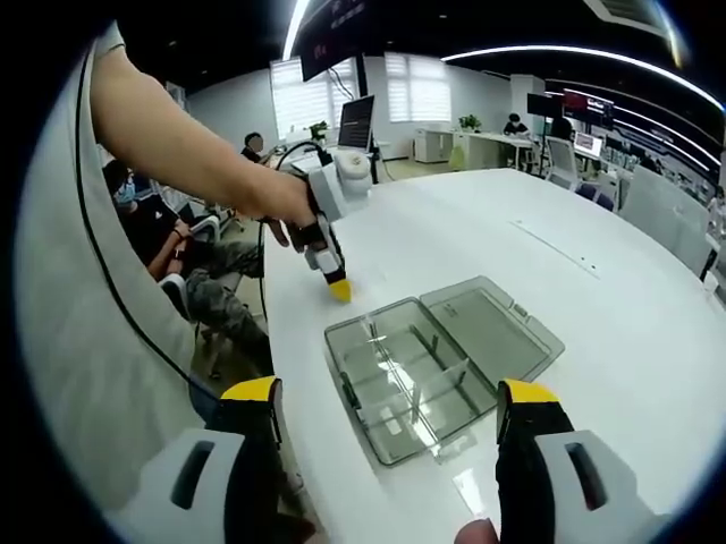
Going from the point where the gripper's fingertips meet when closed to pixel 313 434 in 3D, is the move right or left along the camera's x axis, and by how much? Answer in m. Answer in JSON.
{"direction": "left", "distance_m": 0.082}

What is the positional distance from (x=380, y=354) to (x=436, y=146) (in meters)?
4.68

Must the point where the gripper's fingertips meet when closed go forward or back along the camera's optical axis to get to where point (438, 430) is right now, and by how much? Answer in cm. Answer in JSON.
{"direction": "forward", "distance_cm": 6.8}

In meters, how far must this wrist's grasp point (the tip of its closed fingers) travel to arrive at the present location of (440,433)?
0.13

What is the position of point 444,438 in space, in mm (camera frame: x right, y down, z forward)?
(50, 131, 156)

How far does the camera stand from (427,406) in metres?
0.22

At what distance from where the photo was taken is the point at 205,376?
0.98 meters

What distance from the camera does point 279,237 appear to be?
1.024 feet

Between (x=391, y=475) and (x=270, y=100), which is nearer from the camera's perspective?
(x=391, y=475)

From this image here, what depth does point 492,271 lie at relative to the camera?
38.6cm

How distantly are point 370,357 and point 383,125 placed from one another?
4777mm

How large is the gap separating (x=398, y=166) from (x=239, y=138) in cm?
298.3

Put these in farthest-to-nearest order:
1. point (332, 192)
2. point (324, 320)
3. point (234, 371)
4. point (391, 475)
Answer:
point (234, 371), point (324, 320), point (332, 192), point (391, 475)

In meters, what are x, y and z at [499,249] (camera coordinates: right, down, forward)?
(0.236, -0.052, 0.438)

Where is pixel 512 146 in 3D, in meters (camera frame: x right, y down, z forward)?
(2.279, -2.264, 3.297)

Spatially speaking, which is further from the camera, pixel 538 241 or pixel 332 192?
pixel 538 241

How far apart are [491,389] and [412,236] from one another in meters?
0.37

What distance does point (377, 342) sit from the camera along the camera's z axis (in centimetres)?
29.2

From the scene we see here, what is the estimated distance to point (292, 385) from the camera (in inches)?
9.71

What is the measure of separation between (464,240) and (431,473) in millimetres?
422

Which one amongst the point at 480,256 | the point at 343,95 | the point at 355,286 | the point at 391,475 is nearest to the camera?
the point at 391,475

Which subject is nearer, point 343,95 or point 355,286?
point 355,286

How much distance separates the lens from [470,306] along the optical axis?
298 mm

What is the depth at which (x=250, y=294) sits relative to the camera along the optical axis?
59.86 inches

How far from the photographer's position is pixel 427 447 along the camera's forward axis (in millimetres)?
150

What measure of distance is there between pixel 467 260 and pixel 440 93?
17.359ft

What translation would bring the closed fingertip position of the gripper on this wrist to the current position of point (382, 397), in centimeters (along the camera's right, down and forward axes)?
(-1.0, 7.5, 10.5)
